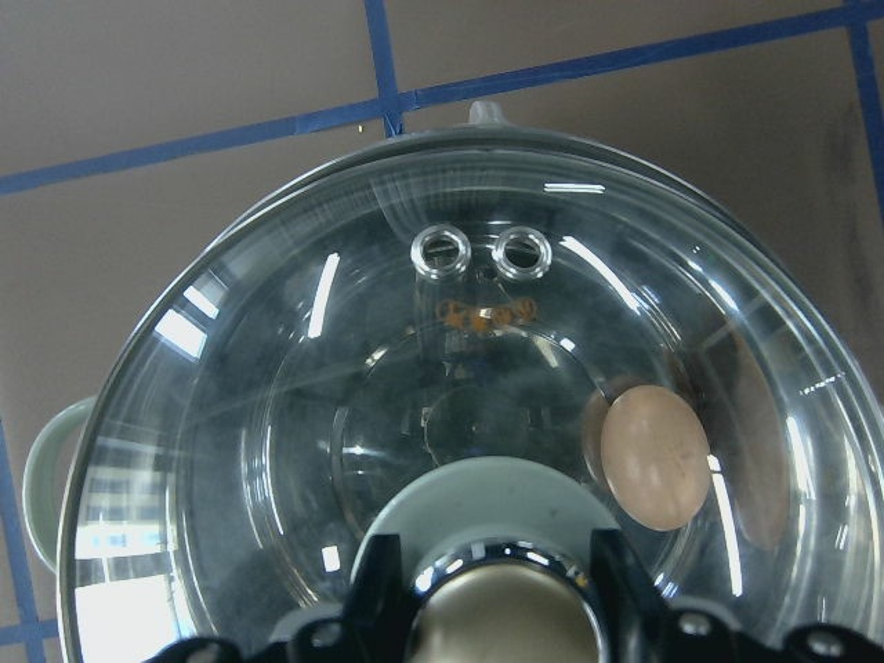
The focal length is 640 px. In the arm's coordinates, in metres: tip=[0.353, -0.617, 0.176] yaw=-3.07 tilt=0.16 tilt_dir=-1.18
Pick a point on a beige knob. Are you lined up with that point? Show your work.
Beige knob: pixel (500, 613)
Spot straight below the gripper: (493, 567)
Error right in the image ≈ 0.001 m
Error up in the image ≈ 0.000 m
Image right, in the arm's axes = (cos(yaw), sin(yaw)) = (cos(-3.07), sin(-3.07)) = (-0.997, -0.072)
Image up, in the arm's axes = (-sin(yaw), cos(yaw)) = (0.072, -0.997)
Move = error right * image right + error up * image up = 0.001 * (-0.997, -0.072) + 0.000 * (0.072, -0.997) = (-0.001, 0.000) m
Goal = tip + move = (0.353, -0.617) + (-0.001, 0.000) = (0.352, -0.617) m
Distance to move = sqrt((-0.001)^2 + 0.000^2) = 0.001 m
Lined up (within 0.02 m)? 0.001 < 0.02, so yes
